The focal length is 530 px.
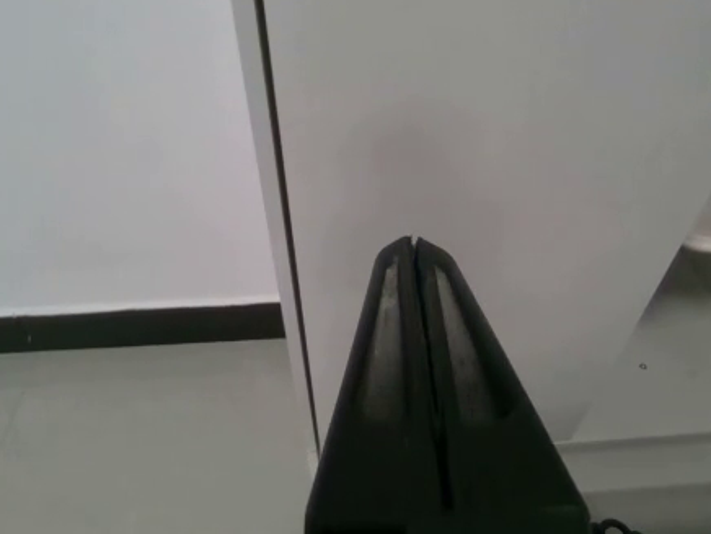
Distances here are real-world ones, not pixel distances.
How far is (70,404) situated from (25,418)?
0.052 metres

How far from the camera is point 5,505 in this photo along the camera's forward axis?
574 mm

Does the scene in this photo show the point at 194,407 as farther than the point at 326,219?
Yes

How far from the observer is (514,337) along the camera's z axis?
0.341 m

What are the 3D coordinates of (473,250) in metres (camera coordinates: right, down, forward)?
(0.062, -0.008, 0.280)

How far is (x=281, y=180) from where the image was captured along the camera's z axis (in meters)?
0.237

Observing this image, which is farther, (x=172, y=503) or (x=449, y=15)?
(x=172, y=503)

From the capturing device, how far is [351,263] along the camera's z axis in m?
0.274

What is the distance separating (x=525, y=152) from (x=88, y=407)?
2.018 feet

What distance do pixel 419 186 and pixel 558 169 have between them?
66mm

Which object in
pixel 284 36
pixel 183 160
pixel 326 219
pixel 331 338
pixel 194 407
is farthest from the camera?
pixel 194 407

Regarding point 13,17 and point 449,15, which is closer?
point 449,15

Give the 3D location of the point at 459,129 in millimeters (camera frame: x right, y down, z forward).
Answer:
(44, -58, 228)

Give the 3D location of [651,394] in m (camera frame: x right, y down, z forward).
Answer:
(0.289, 0.124, 0.508)

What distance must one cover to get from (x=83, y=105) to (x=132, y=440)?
37.2 centimetres

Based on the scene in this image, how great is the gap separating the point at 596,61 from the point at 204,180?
16.40 inches

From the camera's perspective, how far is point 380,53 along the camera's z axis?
20.1cm

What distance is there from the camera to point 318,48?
19.8 cm

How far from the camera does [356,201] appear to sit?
24.8 centimetres

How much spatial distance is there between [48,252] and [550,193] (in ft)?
1.823

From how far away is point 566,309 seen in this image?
32.6 centimetres

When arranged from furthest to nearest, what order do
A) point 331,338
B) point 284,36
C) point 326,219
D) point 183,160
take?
point 183,160 → point 331,338 → point 326,219 → point 284,36

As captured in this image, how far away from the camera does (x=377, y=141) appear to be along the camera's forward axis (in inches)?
8.95
